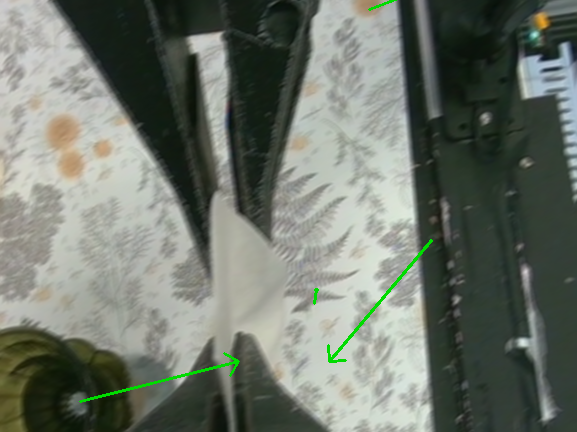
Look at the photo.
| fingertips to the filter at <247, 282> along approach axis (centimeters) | 1.0 |
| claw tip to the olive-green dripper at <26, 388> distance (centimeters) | 29.6 |
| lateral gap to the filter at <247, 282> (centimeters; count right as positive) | 0.4 |
